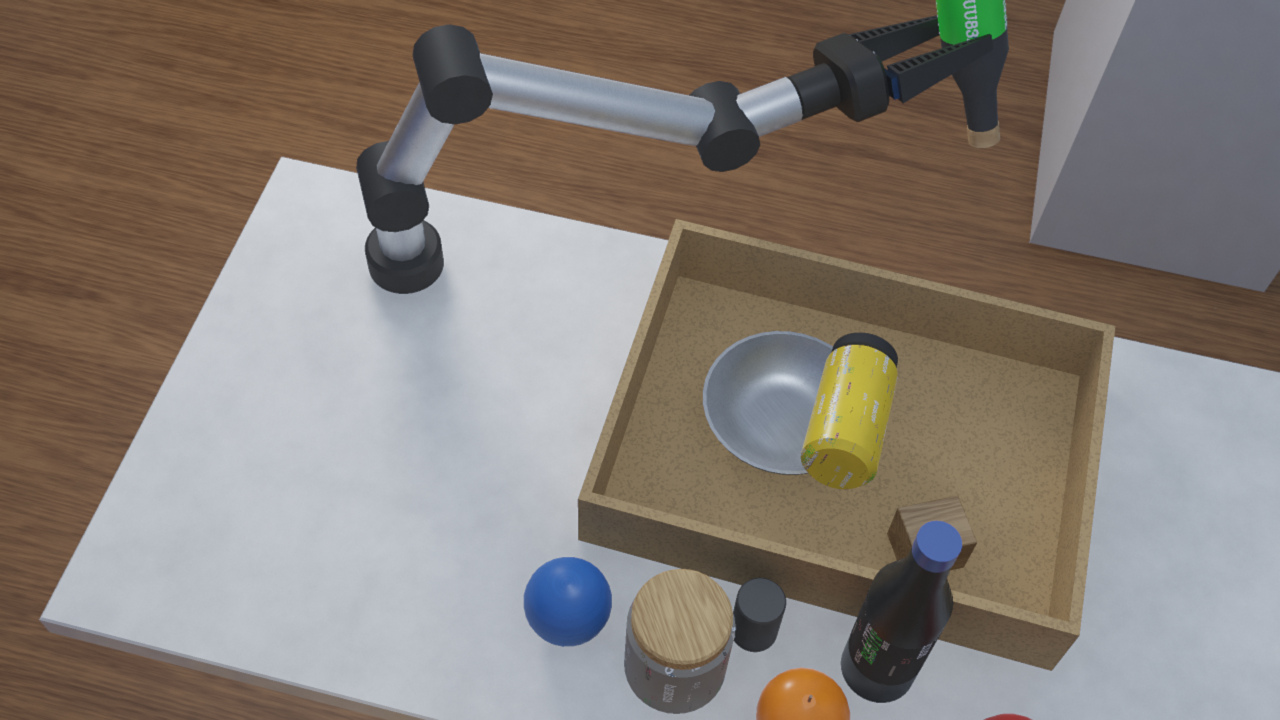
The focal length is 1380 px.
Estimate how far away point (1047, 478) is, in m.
1.205
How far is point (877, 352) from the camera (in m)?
1.155
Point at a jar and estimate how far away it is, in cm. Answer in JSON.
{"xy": [851, 412], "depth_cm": 110.8}
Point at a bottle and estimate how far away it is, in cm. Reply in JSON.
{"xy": [902, 617], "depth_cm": 96.9}
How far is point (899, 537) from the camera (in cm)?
113.9
